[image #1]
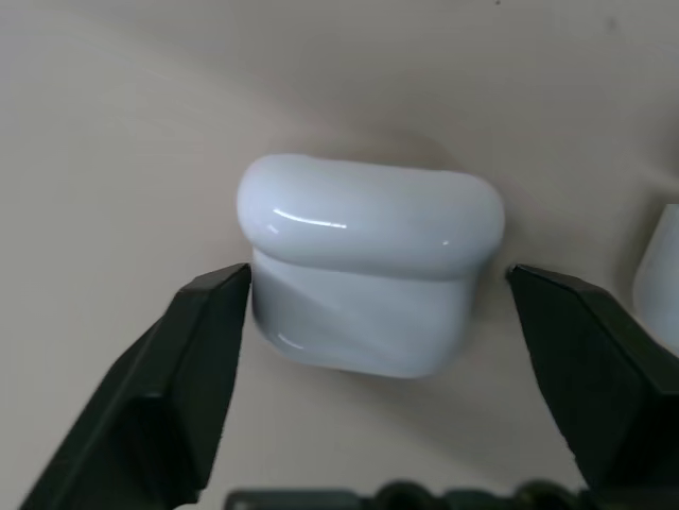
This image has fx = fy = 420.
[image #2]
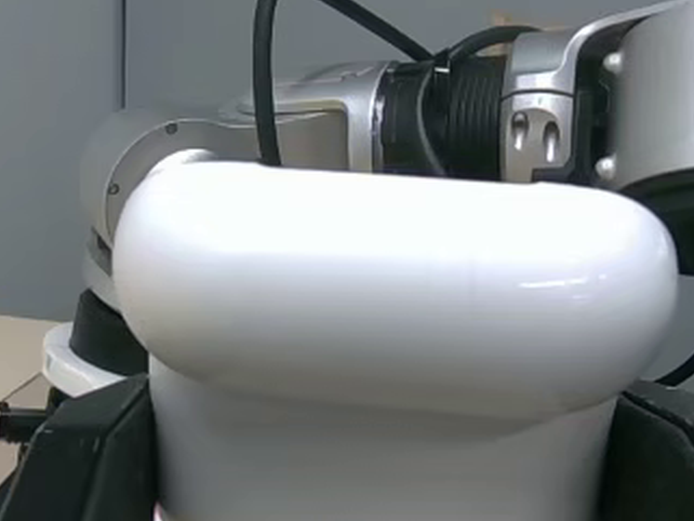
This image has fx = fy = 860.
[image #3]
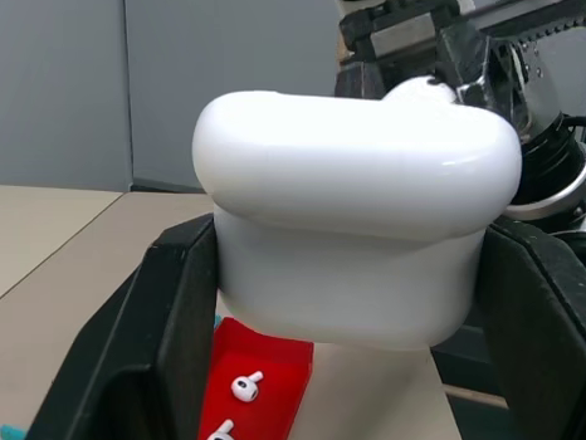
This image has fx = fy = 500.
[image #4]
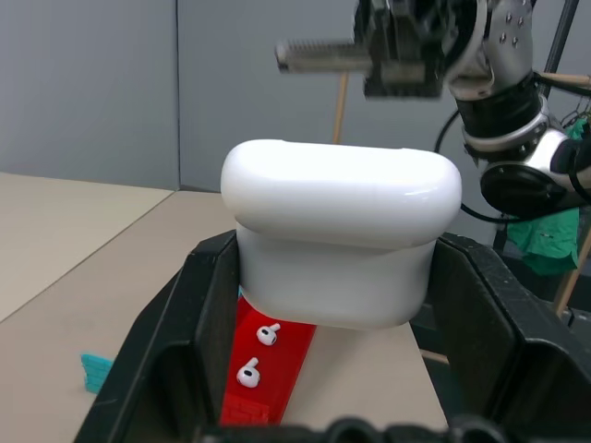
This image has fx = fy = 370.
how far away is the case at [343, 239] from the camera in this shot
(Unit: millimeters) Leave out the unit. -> 79
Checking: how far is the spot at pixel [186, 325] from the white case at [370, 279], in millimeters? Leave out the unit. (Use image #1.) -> 37
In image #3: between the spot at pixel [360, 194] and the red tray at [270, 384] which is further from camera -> red tray at [270, 384]
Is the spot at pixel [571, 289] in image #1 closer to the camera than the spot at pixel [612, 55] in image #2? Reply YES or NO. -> YES.
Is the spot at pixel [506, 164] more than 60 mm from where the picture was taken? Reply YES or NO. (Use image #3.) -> YES.
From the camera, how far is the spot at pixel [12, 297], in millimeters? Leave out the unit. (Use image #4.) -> 371
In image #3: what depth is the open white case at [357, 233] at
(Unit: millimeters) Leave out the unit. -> 84
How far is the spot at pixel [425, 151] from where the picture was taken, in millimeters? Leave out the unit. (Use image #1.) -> 99
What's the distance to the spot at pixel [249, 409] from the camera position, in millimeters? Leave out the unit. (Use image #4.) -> 235
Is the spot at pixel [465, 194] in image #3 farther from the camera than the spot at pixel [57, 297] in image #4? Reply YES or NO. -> NO.
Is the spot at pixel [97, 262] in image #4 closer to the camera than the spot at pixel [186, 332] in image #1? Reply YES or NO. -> NO.
